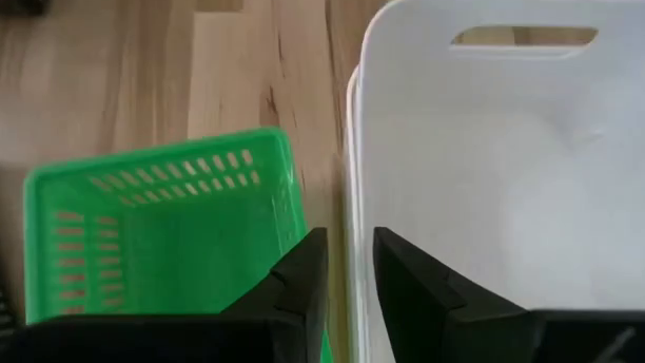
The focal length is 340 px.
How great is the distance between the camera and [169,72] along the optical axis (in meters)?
0.21

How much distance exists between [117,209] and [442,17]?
0.17m

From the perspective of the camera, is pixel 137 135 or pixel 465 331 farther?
pixel 137 135

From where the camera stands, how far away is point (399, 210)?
0.18m

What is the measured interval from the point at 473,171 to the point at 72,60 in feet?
0.81

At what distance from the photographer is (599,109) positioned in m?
0.18

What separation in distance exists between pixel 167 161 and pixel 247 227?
0.06 m

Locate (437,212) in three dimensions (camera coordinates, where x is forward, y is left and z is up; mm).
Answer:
(186, -63, -17)

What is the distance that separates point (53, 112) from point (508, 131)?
265 mm

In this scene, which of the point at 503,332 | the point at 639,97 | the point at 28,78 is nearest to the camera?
the point at 503,332

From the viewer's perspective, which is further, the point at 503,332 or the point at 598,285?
the point at 598,285

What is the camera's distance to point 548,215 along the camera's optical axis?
18.8cm

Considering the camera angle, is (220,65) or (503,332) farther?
(220,65)

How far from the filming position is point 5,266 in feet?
0.59

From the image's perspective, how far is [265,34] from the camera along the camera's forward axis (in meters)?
0.21

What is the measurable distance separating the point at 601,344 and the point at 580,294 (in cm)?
18.9

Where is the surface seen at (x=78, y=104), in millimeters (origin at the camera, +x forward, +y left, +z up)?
(200, 144, 45)

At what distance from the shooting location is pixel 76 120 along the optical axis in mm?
198

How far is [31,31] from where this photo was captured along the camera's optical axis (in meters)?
0.21

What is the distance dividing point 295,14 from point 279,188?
0.390ft

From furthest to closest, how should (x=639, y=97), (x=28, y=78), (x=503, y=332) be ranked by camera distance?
(x=28, y=78), (x=639, y=97), (x=503, y=332)

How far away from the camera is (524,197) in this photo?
0.19 metres

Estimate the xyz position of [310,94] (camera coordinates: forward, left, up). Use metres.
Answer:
(0.208, 0.007, 0.053)
